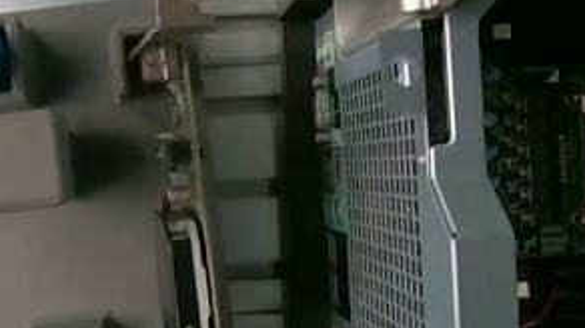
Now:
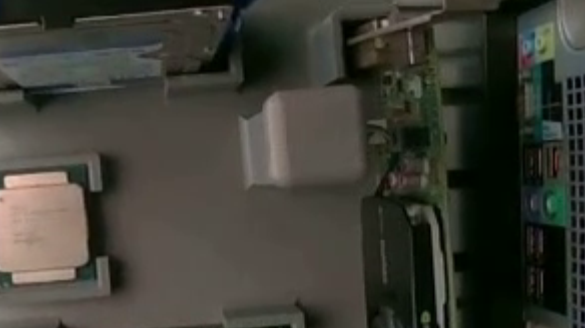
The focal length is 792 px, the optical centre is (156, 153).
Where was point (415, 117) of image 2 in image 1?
[184, 130]
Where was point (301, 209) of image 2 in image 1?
[107, 223]
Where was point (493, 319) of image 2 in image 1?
[303, 326]
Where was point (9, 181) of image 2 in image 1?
out of view
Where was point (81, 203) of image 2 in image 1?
out of view
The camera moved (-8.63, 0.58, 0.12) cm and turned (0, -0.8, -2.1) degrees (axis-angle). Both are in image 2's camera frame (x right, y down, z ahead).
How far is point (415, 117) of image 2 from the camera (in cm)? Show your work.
Match in image 1: (184, 130)
Lens distortion: small
Without the rotation = (184, 130) rotated by (0, 0.8, 2.1) degrees = (196, 131)
Shift in x = 196 - 415 = -219 px
Pixels from centre = 196 - 156 = 40 px
Depth = (focal length * move right - pixels from centre * move ahead) / shift = (792 * (-8.63) - 40 * 0.12) / (-219) = (-6834.96 - 4.8) / (-219) = -6839.76 / (-219) = 31.2 cm
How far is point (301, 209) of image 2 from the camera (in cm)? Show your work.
Match in image 1: (107, 223)
Lens distortion: small
Without the rotation = (107, 223) rotated by (0, 0.8, 2.1) degrees = (116, 221)
Shift in x = 116 - 301 = -185 px
Pixels from centre = 116 - 156 = -40 px
Depth = (focal length * move right - pixels from centre * move ahead) / shift = (792 * (-8.63) - (-40) * 0.12) / (-185) = (-6834.96 - (-4.8)) / (-185) = -6830.16 / (-185) = 36.9 cm
